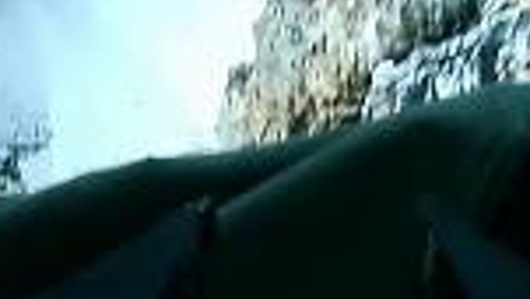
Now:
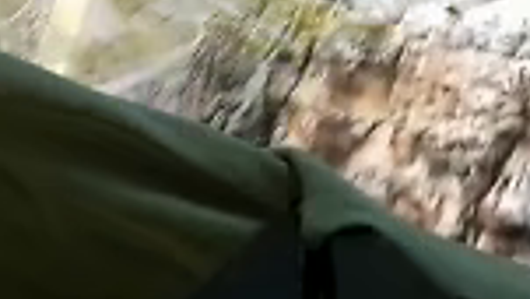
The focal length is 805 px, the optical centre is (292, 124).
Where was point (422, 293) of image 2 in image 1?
on the gripper
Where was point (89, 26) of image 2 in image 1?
out of view
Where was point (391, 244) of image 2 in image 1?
on the gripper
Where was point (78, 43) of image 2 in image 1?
out of view
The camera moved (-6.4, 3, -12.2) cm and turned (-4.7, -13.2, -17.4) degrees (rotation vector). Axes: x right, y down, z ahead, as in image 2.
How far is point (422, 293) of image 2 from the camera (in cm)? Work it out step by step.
Same point in image 1: it moves with the camera, so can't triangulate
Depth by eye ≈ 11.5 cm
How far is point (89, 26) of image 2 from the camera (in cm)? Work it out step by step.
Same point in image 1: out of view, so can't triangulate
Depth by eye ≈ 62.7 cm
